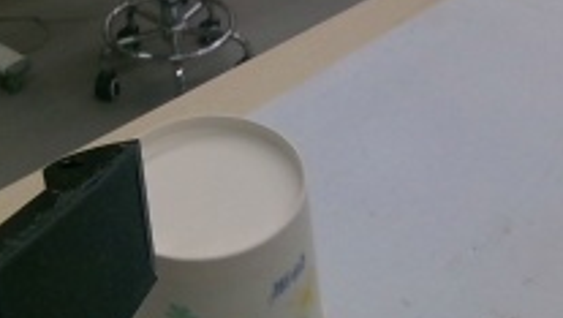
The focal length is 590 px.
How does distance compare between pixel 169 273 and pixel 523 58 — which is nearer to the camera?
pixel 169 273

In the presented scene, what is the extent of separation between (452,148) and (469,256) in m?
0.104

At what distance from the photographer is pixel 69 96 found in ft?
4.907

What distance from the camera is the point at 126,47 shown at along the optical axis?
4.904 ft

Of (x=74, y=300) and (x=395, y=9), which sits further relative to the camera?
(x=395, y=9)

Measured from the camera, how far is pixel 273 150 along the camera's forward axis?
0.177 metres

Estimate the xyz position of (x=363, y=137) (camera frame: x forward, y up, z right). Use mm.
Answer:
(451, 17, 64)

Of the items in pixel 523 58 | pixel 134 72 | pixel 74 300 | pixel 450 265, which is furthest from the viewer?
pixel 134 72

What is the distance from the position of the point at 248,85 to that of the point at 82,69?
3.808 feet

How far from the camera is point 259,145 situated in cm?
17.9

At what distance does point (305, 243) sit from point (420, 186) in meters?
0.260

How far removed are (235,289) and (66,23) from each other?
68.10 inches

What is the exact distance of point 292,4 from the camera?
1795 millimetres

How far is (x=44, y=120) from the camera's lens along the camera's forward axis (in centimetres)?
142.9

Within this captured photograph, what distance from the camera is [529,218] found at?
1.277ft

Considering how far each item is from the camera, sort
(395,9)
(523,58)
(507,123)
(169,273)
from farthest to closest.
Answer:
(395,9), (523,58), (507,123), (169,273)

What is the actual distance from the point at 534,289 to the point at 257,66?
315 mm

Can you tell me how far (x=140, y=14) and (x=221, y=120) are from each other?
4.965 feet

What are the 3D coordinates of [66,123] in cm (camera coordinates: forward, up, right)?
(141.9, 8.1, -48.2)

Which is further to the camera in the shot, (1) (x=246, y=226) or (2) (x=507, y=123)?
(2) (x=507, y=123)

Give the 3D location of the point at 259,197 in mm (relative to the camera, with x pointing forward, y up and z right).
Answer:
(164, -10, -5)

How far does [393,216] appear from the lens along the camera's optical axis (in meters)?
0.393

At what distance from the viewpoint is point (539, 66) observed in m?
0.526
